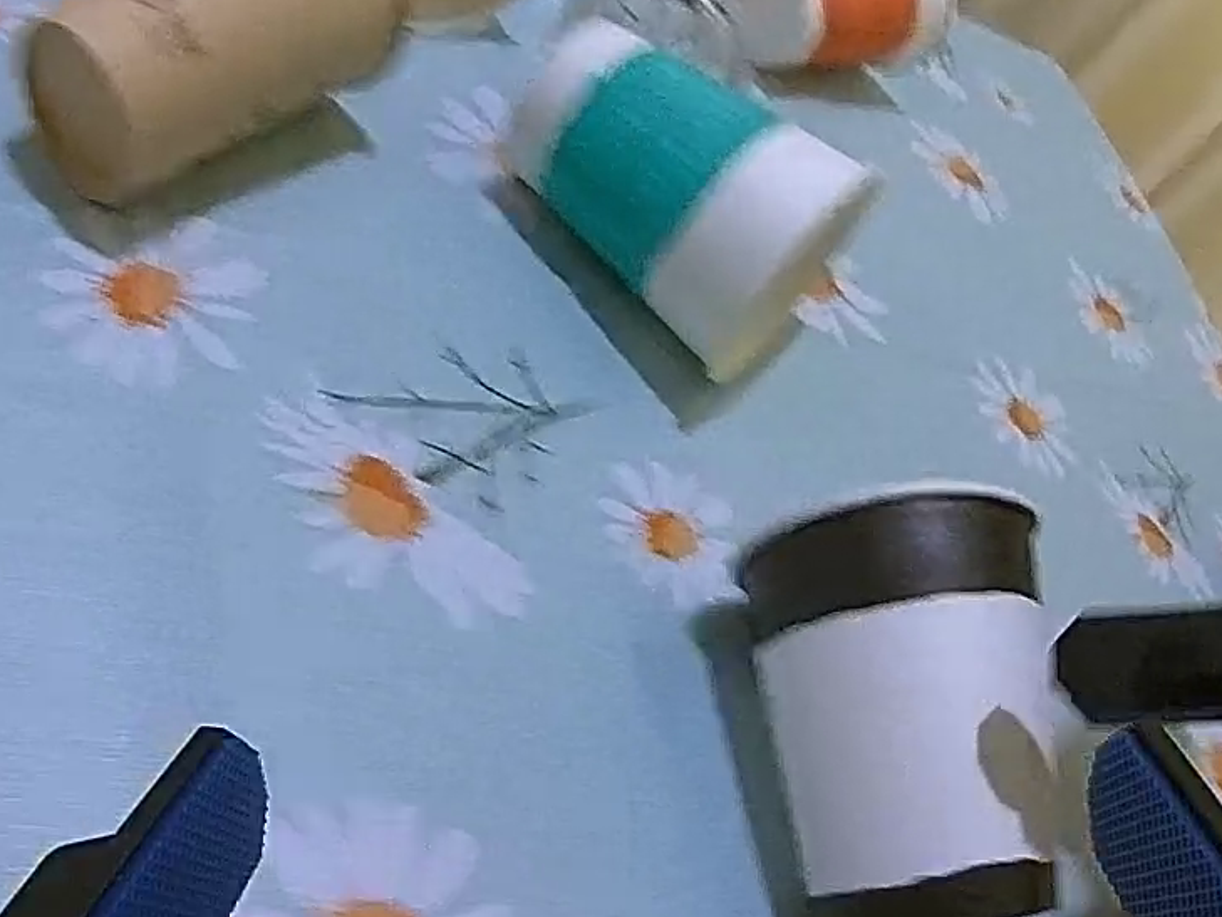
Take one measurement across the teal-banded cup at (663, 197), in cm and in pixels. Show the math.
Real size ~ 5.9 cm
Edges: (613, 271), (736, 91)
Apparent size = sqrt((736 - 613)**2 + (271 - 91)**2) = 218 px
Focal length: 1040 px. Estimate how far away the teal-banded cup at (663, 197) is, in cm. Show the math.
Depth = focal length * real size / apparent size = 1040 * 5.9 / 218 = 28.1 cm
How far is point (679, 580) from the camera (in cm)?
25.6
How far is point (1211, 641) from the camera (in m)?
0.16
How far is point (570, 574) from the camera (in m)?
0.24
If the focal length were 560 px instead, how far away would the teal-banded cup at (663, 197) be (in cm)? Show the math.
Depth = focal length * real size / apparent size = 560 * 5.9 / 218 = 15.2 cm
